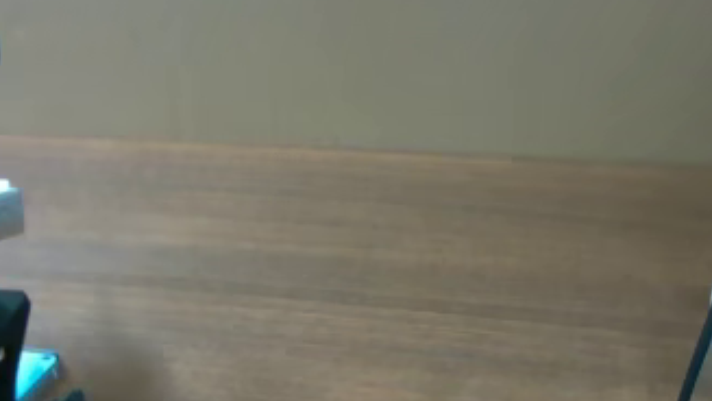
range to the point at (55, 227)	55 cm
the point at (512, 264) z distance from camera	47 cm
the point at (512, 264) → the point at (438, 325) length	8 cm
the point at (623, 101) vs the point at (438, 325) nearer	The point at (438, 325)
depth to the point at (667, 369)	37 cm
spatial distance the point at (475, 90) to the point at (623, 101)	13 cm
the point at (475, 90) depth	61 cm
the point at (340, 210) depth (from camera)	56 cm
